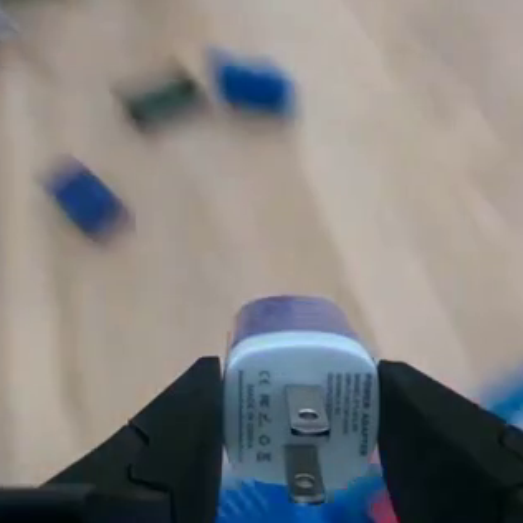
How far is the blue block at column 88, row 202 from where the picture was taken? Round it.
roughly 39 centimeters
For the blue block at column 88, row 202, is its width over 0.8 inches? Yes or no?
yes
